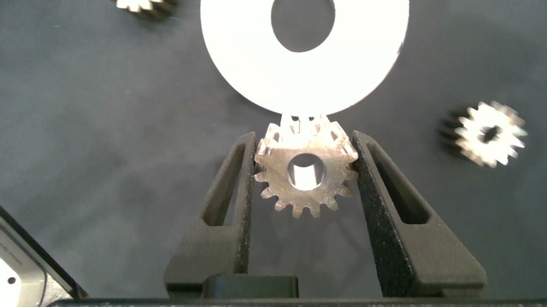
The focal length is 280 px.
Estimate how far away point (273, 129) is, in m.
0.110
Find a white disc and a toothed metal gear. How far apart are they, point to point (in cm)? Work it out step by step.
White disc: pixel (314, 81), depth ≈ 19.8 cm
Toothed metal gear: pixel (306, 183), depth ≈ 11.5 cm
Gap in the image plane ≈ 6.6 cm
Depth gap = 19.8 - 11.5 = 8.3 cm
Distance = √(gap in the image plane² + depth gap²) = √(6.6² + 8.3²) = 10.6 cm
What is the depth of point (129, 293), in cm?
24.4
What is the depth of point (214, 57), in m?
0.196
